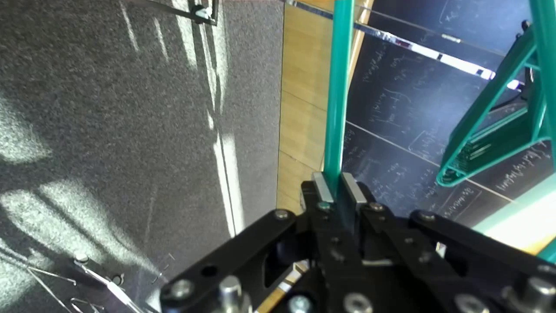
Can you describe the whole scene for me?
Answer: A dark metal gripper at the bottom of the view has its jaws around a green bar. To the left is a grey floor with patches of sunlight, and beside it runs a strip of light wood. On the right are dark boards with chalk writing, with another green frame-like object in front of them.
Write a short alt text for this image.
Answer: A dark gripper closes around a green bar in a room with a grey floor and a chalkboard.
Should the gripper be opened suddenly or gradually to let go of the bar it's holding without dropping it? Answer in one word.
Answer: Gradually
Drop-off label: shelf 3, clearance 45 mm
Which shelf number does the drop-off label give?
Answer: The label gives shelf 3.
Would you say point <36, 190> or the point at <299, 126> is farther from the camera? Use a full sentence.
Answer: Of the two, point <36, 190> and the point at <299, 126>, the farther is the point at <299, 126>.
